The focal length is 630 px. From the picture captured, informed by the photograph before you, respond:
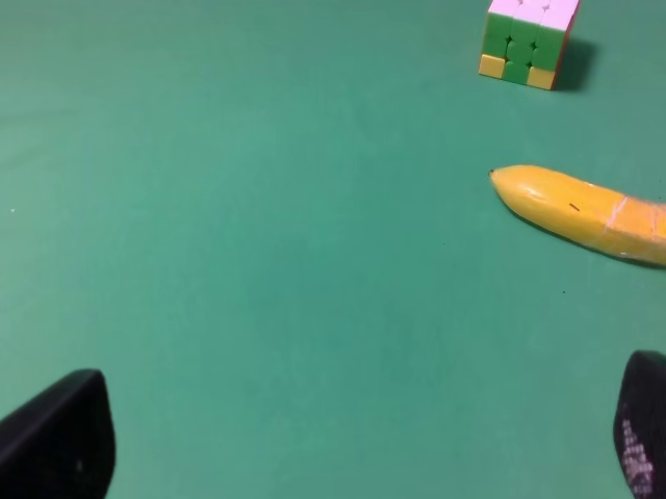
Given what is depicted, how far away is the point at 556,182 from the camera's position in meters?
0.393

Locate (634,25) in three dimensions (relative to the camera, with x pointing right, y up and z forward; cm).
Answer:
(23.5, 18.1, 50.5)

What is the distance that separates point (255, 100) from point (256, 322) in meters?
0.188

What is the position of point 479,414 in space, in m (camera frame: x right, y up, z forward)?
(0.077, -0.088, 0.347)

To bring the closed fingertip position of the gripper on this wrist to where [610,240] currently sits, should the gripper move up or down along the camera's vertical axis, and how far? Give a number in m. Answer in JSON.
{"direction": "up", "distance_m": 0.038}

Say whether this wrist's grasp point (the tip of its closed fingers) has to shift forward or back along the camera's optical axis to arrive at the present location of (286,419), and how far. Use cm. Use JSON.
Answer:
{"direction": "forward", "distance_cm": 22.5}

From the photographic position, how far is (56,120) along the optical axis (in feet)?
1.567

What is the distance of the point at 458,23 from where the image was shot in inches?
20.32

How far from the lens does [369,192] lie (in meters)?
0.429

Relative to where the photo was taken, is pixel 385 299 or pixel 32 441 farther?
pixel 385 299

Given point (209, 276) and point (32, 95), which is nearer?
point (209, 276)

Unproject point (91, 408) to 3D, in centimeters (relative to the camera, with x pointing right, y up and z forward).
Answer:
(-4.5, -2.8, 11.5)

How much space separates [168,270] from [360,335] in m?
0.131

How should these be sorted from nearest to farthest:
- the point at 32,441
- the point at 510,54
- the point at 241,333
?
the point at 32,441
the point at 241,333
the point at 510,54

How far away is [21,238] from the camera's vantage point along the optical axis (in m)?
0.421

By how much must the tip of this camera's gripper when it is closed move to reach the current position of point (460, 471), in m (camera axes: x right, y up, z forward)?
(0.060, -0.084, 0.207)

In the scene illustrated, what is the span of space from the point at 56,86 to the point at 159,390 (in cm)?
27.5

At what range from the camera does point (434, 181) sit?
1.418 feet

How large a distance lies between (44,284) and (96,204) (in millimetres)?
65

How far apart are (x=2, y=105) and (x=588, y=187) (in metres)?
0.428

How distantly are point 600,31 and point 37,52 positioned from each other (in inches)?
17.80

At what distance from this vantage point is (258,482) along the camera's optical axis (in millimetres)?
331

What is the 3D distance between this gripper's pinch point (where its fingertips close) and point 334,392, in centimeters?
23.7

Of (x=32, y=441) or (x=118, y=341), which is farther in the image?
(x=118, y=341)

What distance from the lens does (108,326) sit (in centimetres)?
38.4

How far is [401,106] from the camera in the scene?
47.0 centimetres

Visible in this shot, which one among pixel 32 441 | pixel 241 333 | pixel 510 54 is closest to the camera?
pixel 32 441
